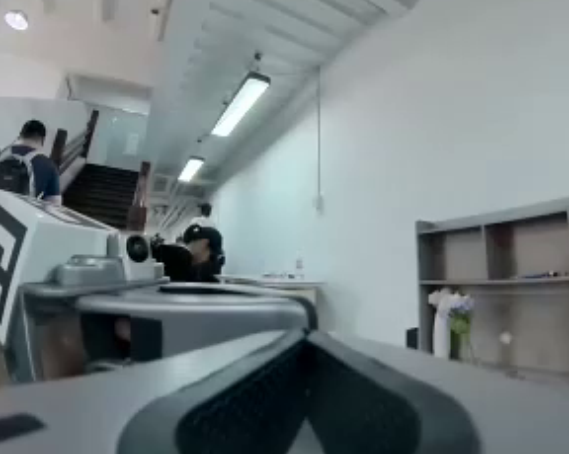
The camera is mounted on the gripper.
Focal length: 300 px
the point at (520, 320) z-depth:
0.88 meters.
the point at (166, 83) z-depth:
2.52 meters.
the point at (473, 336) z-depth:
1.04 meters.
